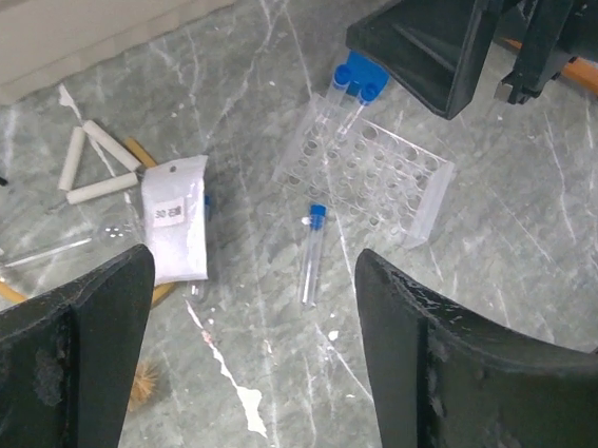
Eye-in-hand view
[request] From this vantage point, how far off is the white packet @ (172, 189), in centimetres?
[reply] 34.9
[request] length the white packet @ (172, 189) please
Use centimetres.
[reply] 9.4
